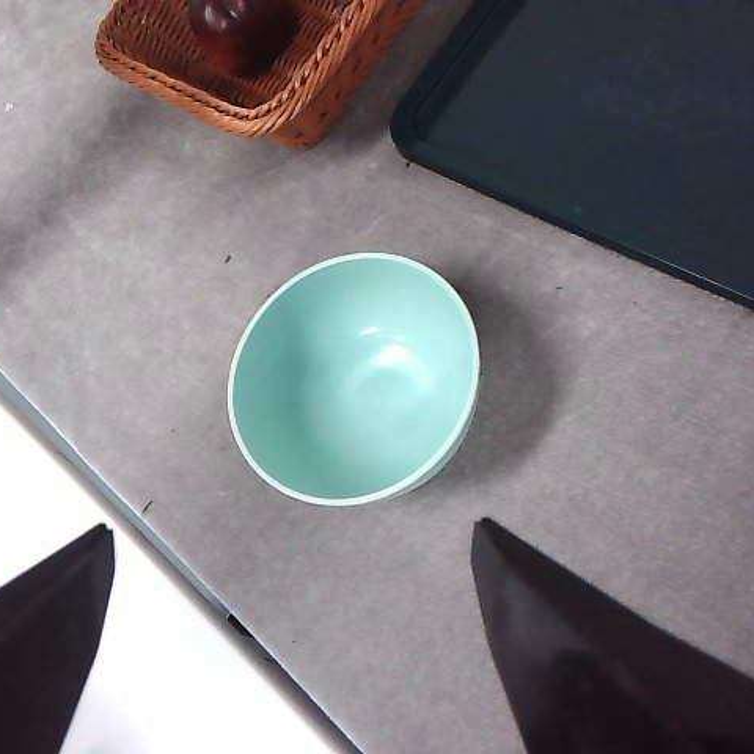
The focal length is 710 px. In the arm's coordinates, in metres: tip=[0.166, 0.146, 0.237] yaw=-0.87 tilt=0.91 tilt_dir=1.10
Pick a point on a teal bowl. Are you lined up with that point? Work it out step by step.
Teal bowl: pixel (355, 377)
Going straight down, the gripper lands at: (523, 647)
Gap right in the picture ≈ -0.065 m
Gap up in the picture ≈ 0.132 m
Picture right, in the arm's axes = (cos(yaw), sin(yaw)) = (cos(-0.87), sin(-0.87)) = (0.645, -0.764)
Picture up, in the arm's axes = (-sin(yaw), cos(yaw)) = (0.764, 0.645)
Move = gap right × picture right + gap up × picture up = -0.065 × (0.645, -0.764) + 0.132 × (0.764, 0.645) = (0.059, 0.135) m
Goal = tip + move = (0.166, 0.146) + (0.059, 0.135) = (0.225, 0.281) m
Distance to move = √(0.059² + 0.135²) = 0.147 m
Lined up (within 0.02 m)? 0.147 ≥ 0.02, so no
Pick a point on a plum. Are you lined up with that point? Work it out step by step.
Plum: pixel (234, 24)
Going straight down, the gripper lands at: (523, 647)
Gap right in the picture ≈ -0.113 m
Gap up in the picture ≈ 0.359 m
Picture right, in the arm's axes = (cos(yaw), sin(yaw)) = (cos(-0.87), sin(-0.87)) = (0.645, -0.764)
Picture up, in the arm's axes = (-sin(yaw), cos(yaw)) = (0.764, 0.645)
Move = gap right × picture right + gap up × picture up = -0.113 × (0.645, -0.764) + 0.359 × (0.764, 0.645) = (0.201, 0.318) m
Goal = tip + move = (0.166, 0.146) + (0.201, 0.318) = (0.367, 0.464) m
Distance to move = √(0.201² + 0.318²) = 0.376 m
Lined up (within 0.02 m)? 0.376 ≥ 0.02, so no
